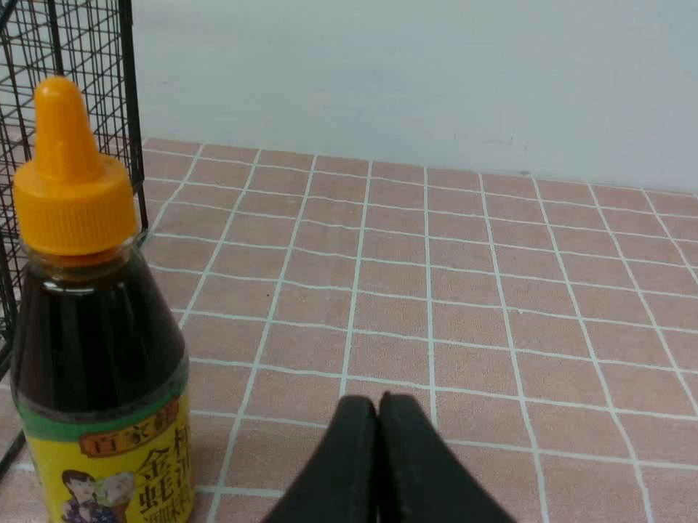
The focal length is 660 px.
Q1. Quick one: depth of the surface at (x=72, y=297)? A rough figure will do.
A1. Approximately 20 cm

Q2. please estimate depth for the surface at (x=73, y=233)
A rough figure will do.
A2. Approximately 19 cm

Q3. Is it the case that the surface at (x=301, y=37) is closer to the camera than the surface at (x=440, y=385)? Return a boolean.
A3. False

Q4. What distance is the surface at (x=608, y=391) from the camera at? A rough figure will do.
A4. Approximately 38 cm

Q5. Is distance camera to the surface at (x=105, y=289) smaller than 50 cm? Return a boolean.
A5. True

